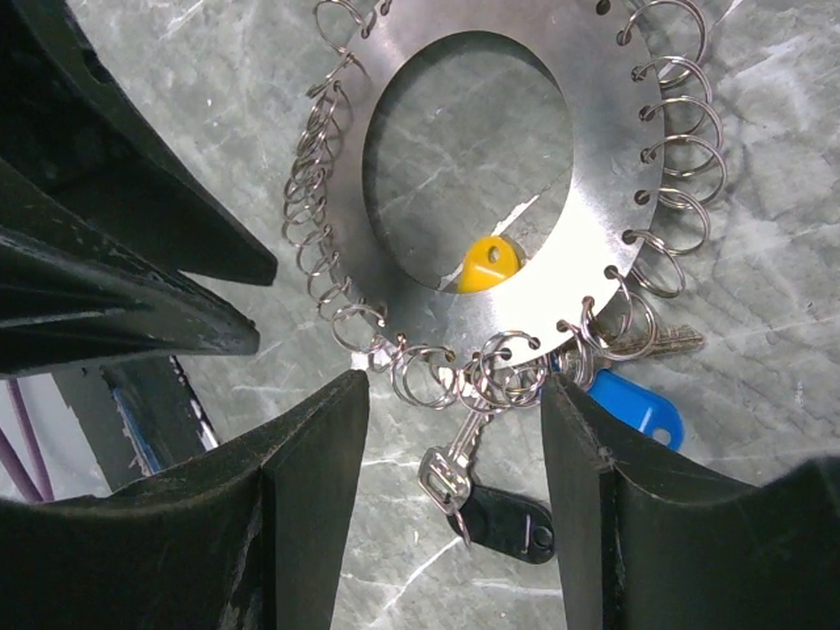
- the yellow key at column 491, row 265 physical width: 2 centimetres.
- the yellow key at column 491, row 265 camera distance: 20 centimetres.
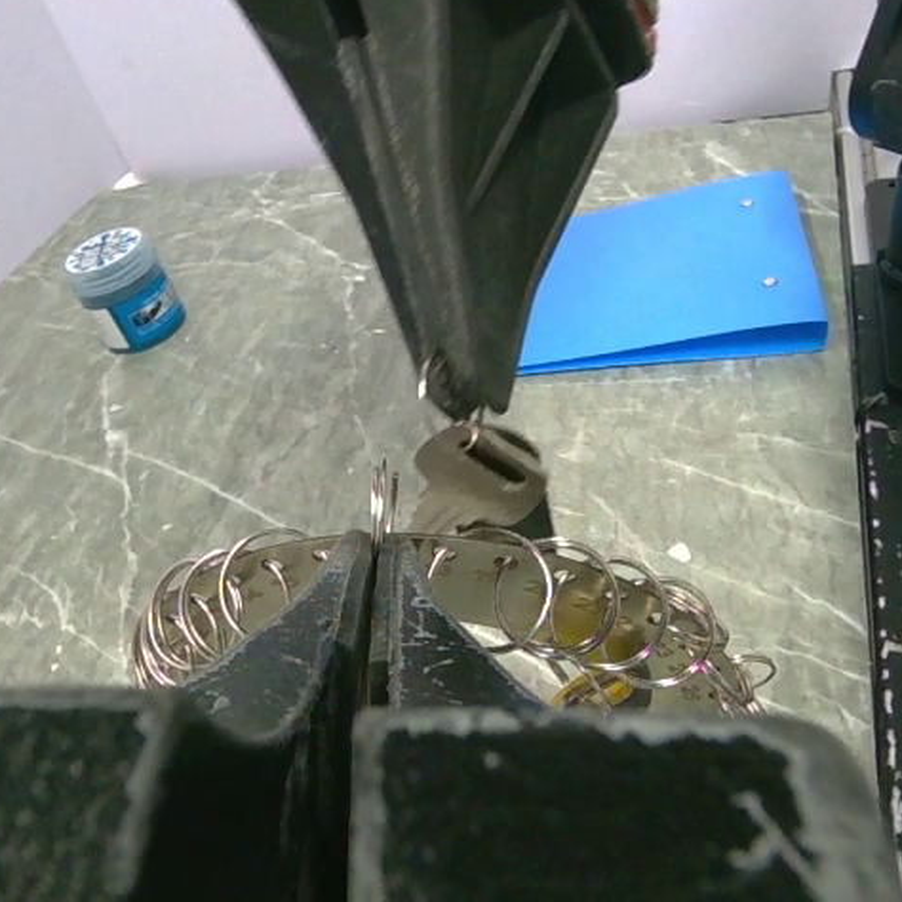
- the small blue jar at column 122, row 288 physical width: 6 centimetres.
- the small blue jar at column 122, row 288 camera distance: 58 centimetres.
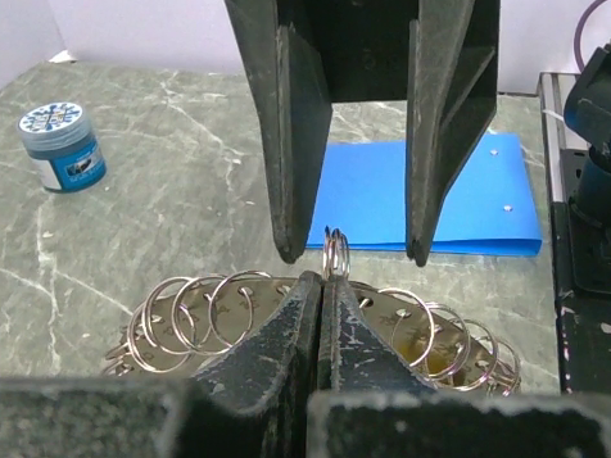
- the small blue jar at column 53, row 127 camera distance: 52 centimetres.
